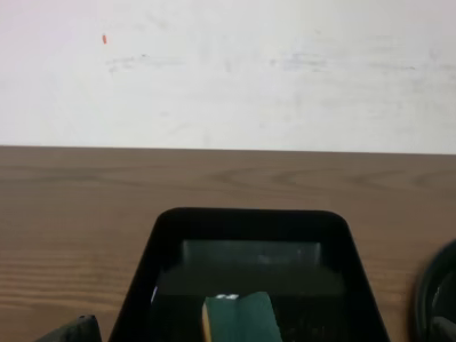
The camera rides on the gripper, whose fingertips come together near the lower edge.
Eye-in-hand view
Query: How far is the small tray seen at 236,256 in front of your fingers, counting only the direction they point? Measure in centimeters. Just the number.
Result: 24.6
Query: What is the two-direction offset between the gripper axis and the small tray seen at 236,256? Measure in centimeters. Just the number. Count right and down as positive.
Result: (-2.7, 14.1)
